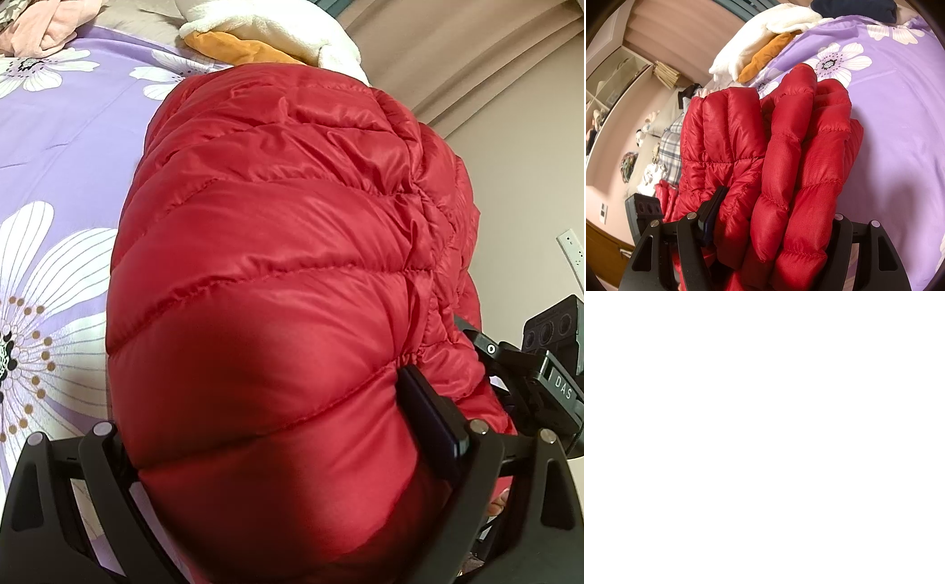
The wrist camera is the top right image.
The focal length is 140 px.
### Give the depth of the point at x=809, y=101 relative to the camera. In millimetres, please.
The camera is 87 mm from the point at x=809, y=101.

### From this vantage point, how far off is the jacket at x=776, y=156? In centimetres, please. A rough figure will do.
Maybe 8 cm.

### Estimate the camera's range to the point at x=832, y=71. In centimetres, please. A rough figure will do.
23 cm.

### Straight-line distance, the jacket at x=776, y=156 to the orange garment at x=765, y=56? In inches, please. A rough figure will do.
Straight line: 17 in.

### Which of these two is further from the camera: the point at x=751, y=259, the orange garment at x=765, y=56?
It would be the orange garment at x=765, y=56.

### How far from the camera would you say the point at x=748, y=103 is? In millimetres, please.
I'd say 109 mm.

